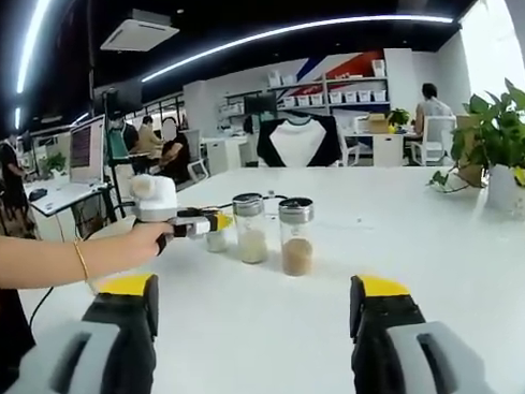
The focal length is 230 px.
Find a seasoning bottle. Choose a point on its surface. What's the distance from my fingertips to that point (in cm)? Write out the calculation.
Where the fingertips would meet: pixel (272, 268), depth ≈ 12.8 cm
Seasoning bottle: pixel (295, 212), depth ≈ 32.2 cm
Forward = object depth − fingertip depth = 32.2 − 12.8 = 19.4 cm
Right of the fingertips ≈ 5.0 cm
Down from the fingertips ≈ -0.3 cm
Straight-line distance = √(forward² + right² + down²) = √(19.4² + 5.0² + (-0.3)²) = 20.0 cm
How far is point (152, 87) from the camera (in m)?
5.479
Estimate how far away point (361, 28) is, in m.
3.494
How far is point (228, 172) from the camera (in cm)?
120.2
